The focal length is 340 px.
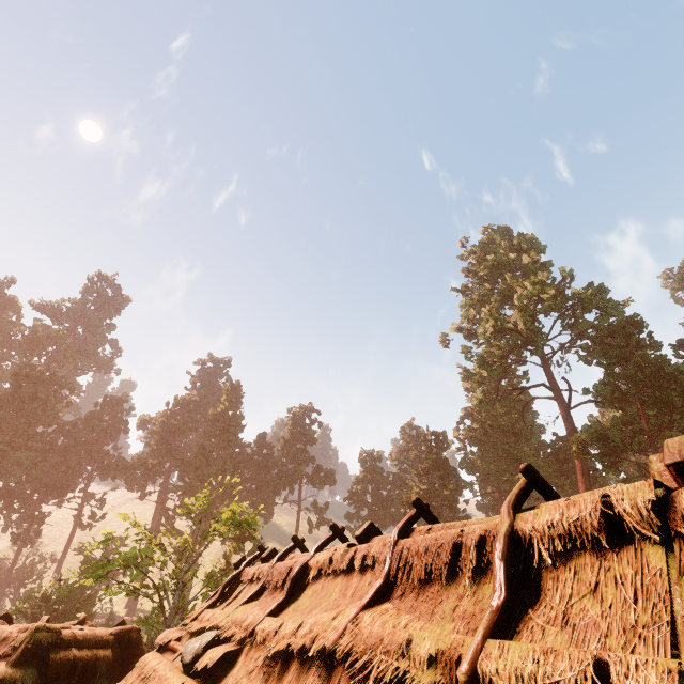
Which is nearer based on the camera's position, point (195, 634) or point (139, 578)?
point (195, 634)

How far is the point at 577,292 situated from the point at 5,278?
10061cm

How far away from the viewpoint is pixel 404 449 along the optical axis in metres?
59.3

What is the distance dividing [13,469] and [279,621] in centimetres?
5597

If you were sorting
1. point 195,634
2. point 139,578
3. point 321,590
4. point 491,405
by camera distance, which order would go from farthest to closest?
1. point 139,578
2. point 491,405
3. point 195,634
4. point 321,590

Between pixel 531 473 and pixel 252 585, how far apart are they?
669cm

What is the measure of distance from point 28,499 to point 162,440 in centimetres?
1599

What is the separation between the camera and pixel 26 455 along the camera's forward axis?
4297 cm

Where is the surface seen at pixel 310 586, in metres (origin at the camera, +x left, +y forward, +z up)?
(0.49, 5.29, -3.77)

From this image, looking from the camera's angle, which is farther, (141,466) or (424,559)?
(141,466)

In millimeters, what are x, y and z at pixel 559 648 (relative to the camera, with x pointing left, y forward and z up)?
(-1205, 1895, -1696)

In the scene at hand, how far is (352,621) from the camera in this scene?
3426 mm

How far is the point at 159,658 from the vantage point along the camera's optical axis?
6.44 meters

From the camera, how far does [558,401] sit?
120 ft

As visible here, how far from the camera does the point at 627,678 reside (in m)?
1.58

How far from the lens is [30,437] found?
42688 mm

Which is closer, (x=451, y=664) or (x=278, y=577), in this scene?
(x=451, y=664)

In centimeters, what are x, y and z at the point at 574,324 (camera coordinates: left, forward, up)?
(-2740, 4031, 208)

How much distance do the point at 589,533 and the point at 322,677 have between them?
2705 millimetres

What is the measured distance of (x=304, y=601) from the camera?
498 cm

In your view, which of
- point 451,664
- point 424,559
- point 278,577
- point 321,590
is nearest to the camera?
point 451,664

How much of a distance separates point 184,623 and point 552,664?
31.2 feet

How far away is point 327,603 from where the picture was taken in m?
4.45
